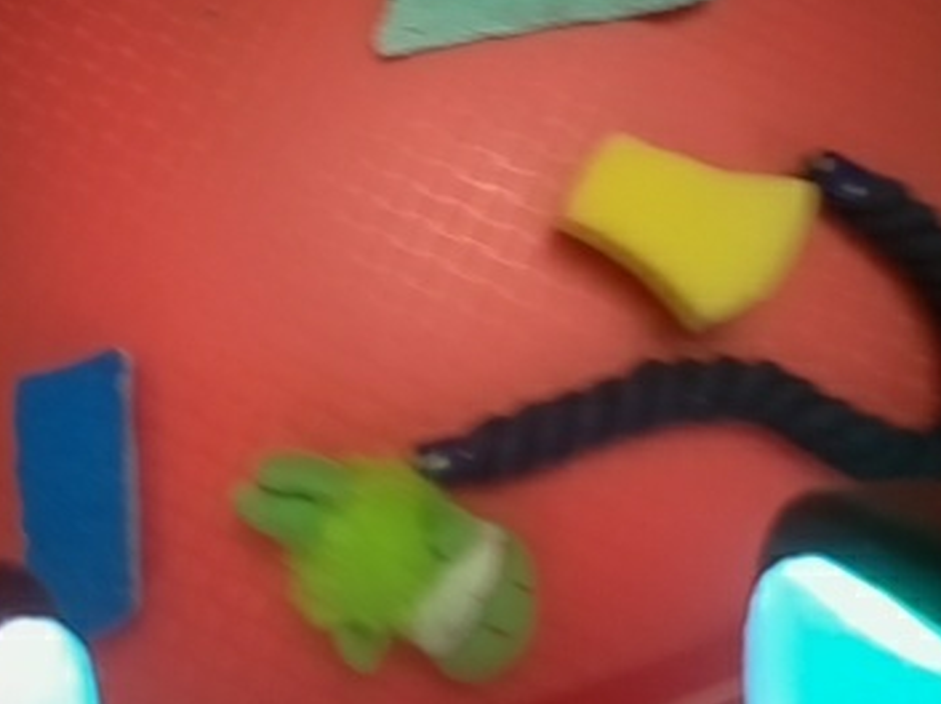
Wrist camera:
Measured along its longest side, the blue sponge seen at 73,414 is about 7.0 centimeters.
In this image, the depth of the blue sponge seen at 73,414 is roughly 23.2 centimeters.
